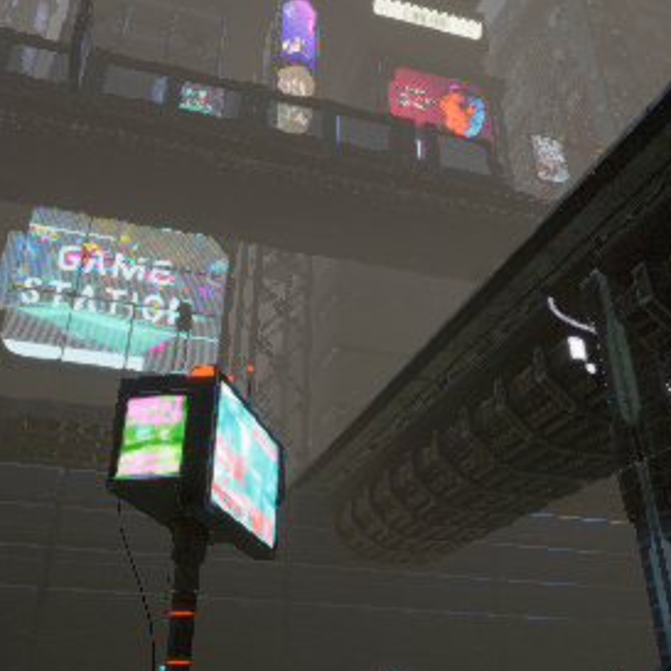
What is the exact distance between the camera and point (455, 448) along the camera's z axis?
51.1ft

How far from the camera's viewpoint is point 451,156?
4534 centimetres

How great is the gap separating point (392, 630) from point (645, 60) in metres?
49.6

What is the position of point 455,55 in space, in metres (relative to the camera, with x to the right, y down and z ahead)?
(8.06, -18.89, 50.55)

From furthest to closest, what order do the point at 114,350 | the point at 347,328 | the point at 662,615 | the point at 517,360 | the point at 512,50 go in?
the point at 512,50 > the point at 347,328 > the point at 114,350 > the point at 517,360 > the point at 662,615

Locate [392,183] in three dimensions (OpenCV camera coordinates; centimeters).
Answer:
(216, -596, 2955)

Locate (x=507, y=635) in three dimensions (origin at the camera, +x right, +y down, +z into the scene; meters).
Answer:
(4.66, 7.92, 22.62)

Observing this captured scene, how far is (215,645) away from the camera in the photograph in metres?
20.4

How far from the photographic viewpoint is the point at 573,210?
10.8 meters

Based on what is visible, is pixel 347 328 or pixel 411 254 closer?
pixel 411 254

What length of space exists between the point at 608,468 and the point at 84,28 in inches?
796

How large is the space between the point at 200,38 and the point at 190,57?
8.78 feet

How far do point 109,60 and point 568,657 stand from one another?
24.2 meters

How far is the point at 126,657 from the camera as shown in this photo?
19702 millimetres

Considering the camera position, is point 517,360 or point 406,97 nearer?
point 517,360

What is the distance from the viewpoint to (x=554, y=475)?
48.5 ft

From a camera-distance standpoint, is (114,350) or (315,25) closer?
(114,350)

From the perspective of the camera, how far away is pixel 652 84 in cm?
5523

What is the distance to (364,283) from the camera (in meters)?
39.6

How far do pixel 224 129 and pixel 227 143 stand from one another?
889 mm

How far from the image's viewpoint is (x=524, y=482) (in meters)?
15.7

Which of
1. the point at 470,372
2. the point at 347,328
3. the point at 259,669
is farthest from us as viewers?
the point at 347,328

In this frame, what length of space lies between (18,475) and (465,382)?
39.6ft
